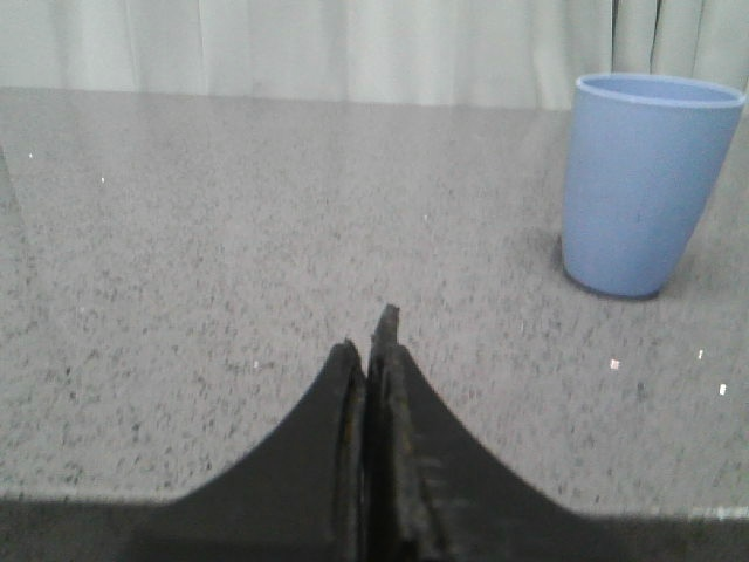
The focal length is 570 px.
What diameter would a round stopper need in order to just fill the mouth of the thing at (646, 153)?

About 3 in

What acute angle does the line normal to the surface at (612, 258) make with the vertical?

About 82 degrees

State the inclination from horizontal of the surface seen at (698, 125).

About 85 degrees

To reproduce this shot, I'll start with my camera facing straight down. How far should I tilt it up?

About 61 degrees

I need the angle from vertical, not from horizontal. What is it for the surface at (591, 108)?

About 5 degrees

